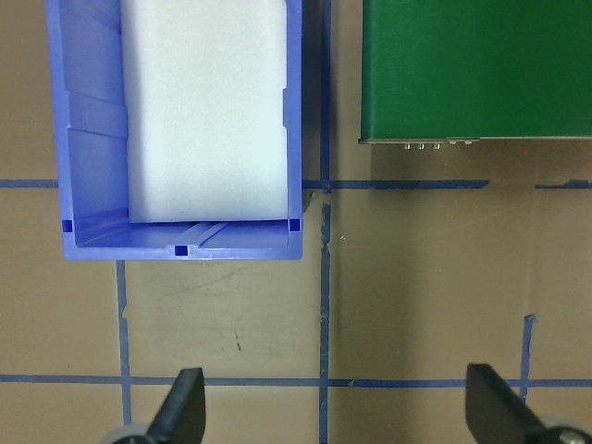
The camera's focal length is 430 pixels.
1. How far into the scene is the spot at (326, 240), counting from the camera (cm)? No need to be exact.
Roughly 49 cm from the viewpoint.
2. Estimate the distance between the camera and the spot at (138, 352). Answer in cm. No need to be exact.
I'd estimate 52 cm.
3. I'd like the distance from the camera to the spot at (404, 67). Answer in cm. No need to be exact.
It's 40 cm away.
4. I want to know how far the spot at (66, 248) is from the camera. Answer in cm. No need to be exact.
It's about 36 cm away.
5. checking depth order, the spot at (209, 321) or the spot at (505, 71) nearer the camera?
The spot at (505, 71), I think.
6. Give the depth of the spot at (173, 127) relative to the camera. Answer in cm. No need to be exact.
The camera is 45 cm from the spot at (173, 127).
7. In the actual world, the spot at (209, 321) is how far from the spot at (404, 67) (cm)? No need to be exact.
Estimated: 35 cm.
